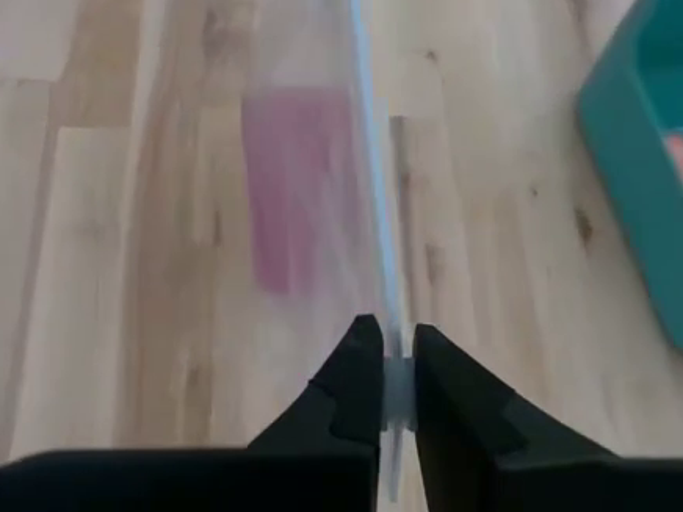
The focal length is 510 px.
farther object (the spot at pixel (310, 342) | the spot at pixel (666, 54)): The spot at pixel (666, 54).
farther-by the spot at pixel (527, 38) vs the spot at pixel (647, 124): 0.077 meters.
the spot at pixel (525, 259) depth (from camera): 0.334 meters.
